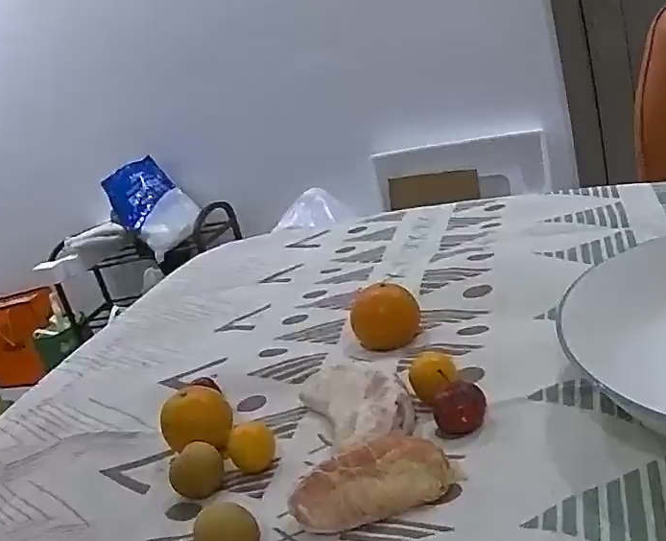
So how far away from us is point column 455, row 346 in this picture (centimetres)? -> 39.7 centimetres
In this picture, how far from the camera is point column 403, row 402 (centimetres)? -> 33.6 centimetres
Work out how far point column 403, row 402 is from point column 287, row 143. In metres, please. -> 1.753 metres
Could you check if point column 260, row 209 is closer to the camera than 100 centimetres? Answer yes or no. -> No
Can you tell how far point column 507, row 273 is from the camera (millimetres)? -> 461 millimetres
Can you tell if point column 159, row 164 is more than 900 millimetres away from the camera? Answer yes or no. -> Yes
